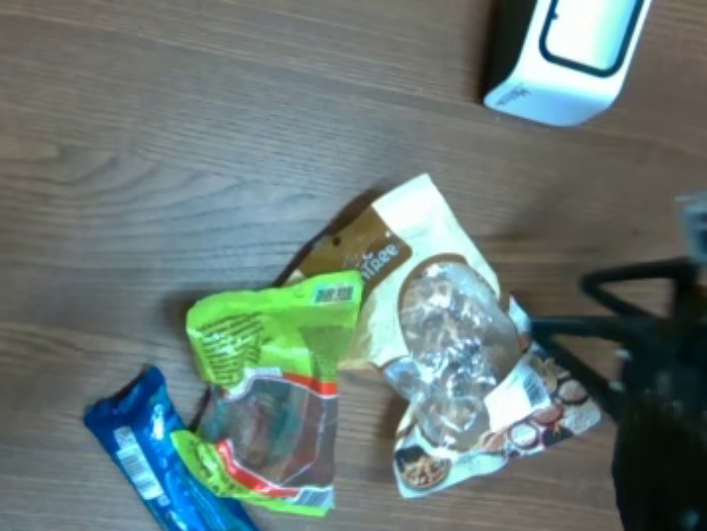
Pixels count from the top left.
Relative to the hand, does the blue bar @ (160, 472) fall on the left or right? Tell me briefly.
Measured against the claw, the blue bar @ (160, 472) lies left.
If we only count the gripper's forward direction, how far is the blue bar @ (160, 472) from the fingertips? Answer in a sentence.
In the gripper's forward direction, the gap from the tips to the blue bar @ (160, 472) measures 217 millimeters.
